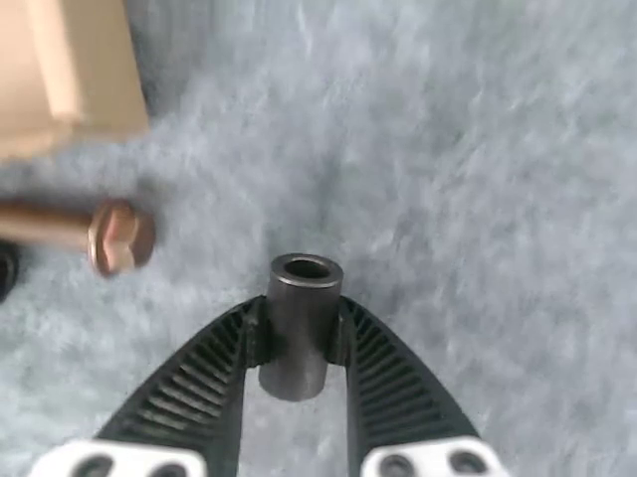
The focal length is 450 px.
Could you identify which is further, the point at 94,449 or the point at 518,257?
the point at 518,257

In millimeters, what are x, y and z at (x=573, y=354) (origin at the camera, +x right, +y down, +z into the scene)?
(81, 38, 142)

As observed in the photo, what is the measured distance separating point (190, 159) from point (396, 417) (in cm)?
8.9

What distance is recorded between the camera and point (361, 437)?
82mm

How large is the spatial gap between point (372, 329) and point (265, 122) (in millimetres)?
65

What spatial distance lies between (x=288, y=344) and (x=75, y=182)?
0.258ft

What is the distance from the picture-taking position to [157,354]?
0.141 m

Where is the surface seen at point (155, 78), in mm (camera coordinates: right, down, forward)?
(-44, -44, 127)

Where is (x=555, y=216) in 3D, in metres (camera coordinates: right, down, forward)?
(0.071, -0.005, 0.134)

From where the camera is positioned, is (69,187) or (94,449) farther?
(69,187)

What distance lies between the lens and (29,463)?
0.148 metres

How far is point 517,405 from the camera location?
14.5cm

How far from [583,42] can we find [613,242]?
59 millimetres

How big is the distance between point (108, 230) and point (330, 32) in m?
0.080

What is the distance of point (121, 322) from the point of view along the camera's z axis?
0.139 m

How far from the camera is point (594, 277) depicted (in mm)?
137

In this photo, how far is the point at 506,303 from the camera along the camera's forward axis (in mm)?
139

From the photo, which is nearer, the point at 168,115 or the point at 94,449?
the point at 94,449

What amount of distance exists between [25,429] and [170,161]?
100mm

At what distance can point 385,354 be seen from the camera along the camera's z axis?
10.3 centimetres

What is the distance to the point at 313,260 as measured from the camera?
0.386ft
